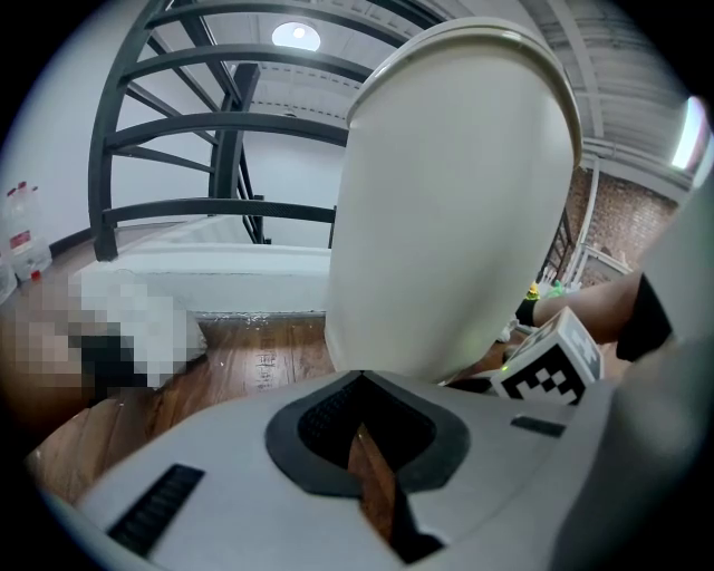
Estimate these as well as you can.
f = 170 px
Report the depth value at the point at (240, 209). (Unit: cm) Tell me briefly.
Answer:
The camera sees the point at (240, 209) at a depth of 28.0 cm.
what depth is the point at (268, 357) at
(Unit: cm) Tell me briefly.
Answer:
From the viewpoint of this photo, the point at (268, 357) is 24.0 cm away.
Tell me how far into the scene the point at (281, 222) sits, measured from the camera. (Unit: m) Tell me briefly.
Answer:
From where the picture was taken, the point at (281, 222) is about 2.638 m away.
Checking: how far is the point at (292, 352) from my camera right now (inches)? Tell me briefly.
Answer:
The camera is separated from the point at (292, 352) by 10.2 in.
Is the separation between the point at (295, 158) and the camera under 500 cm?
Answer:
yep
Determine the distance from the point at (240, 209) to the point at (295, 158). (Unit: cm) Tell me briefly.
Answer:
As the crow flies, the point at (240, 209) to the point at (295, 158) is 297.1 cm.
